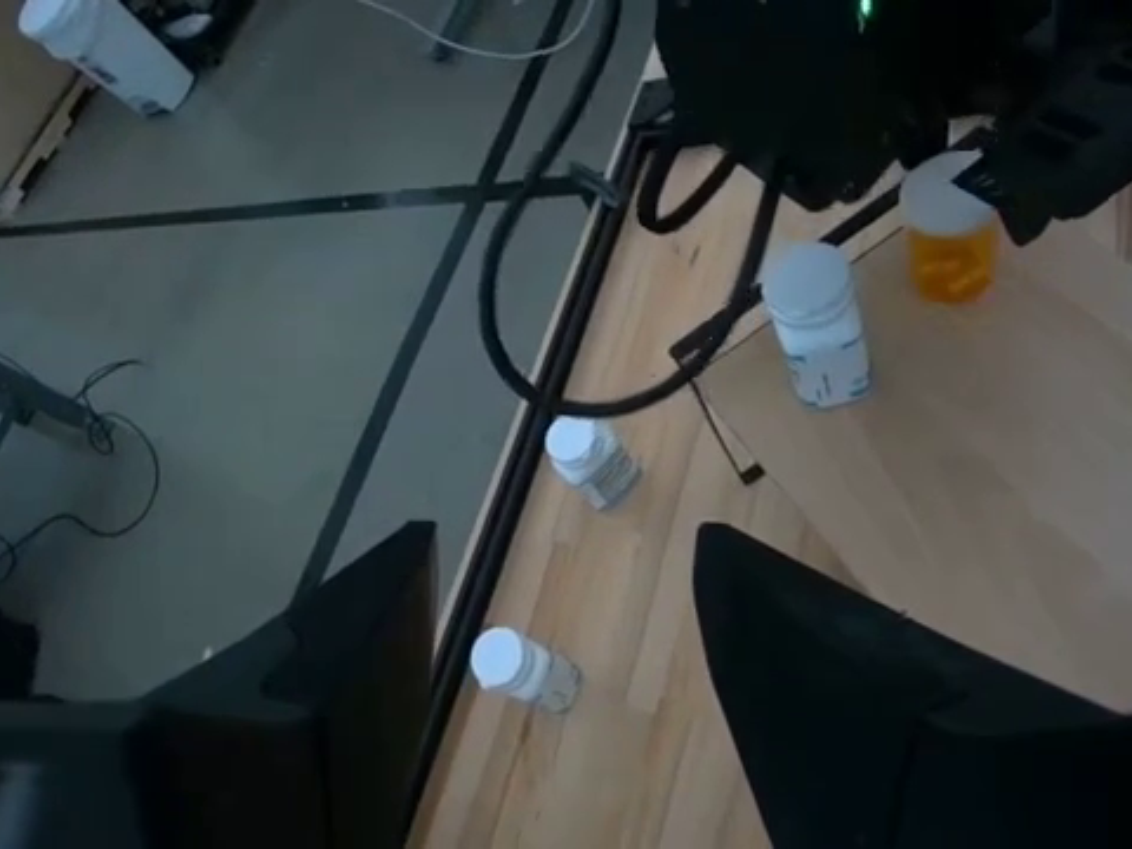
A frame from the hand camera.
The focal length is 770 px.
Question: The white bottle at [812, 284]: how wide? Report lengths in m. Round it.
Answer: 0.04 metres

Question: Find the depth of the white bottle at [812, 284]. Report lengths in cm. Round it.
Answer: 34 centimetres

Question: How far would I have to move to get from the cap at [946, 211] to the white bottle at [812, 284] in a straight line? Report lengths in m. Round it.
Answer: 0.07 metres

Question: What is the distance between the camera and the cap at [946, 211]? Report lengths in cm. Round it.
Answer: 35 centimetres

